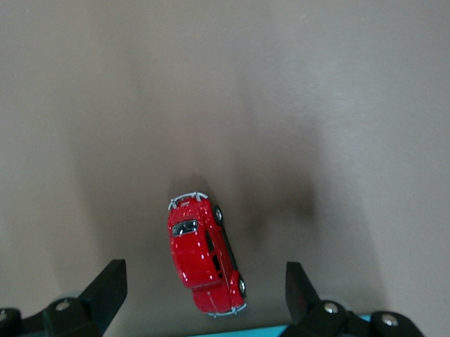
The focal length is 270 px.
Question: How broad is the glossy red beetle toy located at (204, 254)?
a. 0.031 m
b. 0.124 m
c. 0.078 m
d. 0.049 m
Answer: d

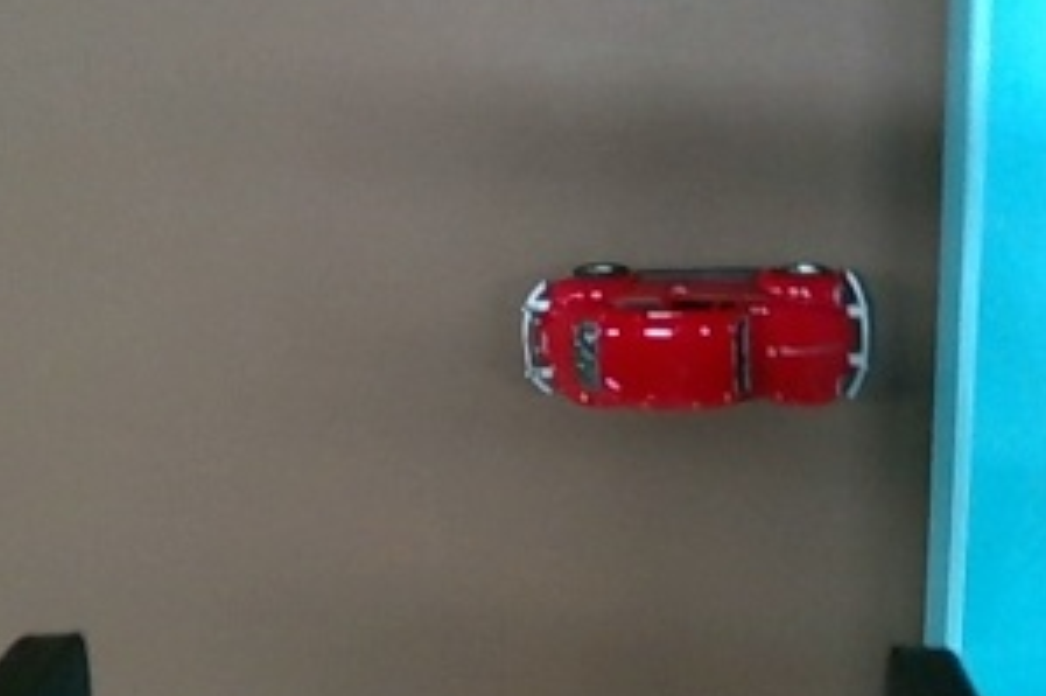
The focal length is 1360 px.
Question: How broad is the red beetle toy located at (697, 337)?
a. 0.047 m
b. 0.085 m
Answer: a

